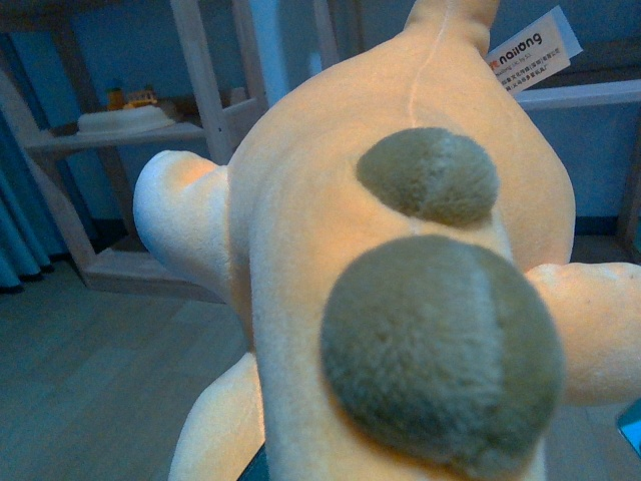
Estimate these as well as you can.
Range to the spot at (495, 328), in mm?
62 mm, roughly.

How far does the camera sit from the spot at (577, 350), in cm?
10 cm from the camera.

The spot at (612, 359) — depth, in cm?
That's 10 cm.

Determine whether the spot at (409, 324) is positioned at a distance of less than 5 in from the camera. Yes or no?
yes

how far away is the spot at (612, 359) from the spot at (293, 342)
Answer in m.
Straight line: 0.09 m.

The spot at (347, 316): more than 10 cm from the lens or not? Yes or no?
no

